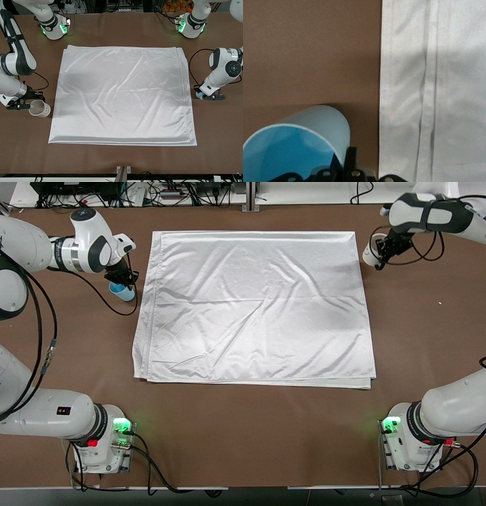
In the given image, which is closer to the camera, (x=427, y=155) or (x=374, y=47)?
(x=374, y=47)

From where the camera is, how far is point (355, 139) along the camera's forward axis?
0.710 ft

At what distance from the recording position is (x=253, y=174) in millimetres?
152

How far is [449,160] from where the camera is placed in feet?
0.72

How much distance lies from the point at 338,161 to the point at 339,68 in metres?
0.10

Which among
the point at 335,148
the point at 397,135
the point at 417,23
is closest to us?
the point at 335,148

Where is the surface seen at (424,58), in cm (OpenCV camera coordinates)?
(5.9, -3.2, 19.9)

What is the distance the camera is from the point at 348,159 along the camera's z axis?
138 millimetres

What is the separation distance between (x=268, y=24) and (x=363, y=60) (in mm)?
99

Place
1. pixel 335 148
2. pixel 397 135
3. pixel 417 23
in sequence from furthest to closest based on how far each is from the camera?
pixel 397 135, pixel 417 23, pixel 335 148

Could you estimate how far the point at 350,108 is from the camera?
210 millimetres

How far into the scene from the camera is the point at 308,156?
8.22 inches

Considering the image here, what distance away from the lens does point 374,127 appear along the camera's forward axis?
0.701 feet

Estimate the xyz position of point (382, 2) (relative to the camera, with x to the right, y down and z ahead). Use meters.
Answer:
(0.017, -0.084, 0.189)

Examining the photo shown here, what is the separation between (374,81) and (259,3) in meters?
0.14

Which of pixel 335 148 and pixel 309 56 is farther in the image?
pixel 309 56

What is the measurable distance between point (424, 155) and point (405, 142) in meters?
0.03

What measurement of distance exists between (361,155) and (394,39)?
0.419 feet

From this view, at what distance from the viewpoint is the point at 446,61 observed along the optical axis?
0.650 feet

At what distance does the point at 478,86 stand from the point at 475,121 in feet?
0.12

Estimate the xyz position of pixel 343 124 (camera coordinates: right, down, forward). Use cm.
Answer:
(-2.1, 3.2, 19.2)

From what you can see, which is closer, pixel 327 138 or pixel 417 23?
pixel 327 138

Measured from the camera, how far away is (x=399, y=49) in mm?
197
